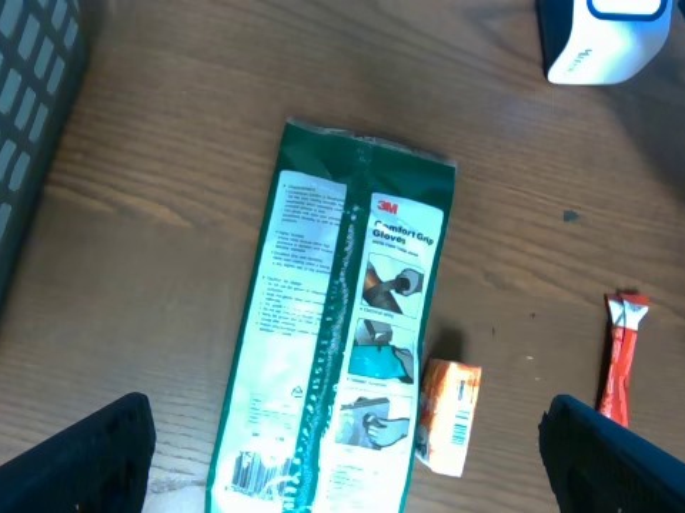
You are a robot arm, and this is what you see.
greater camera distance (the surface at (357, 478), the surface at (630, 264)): surface at (630, 264)
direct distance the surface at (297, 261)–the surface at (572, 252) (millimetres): 247
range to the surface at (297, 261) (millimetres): 326
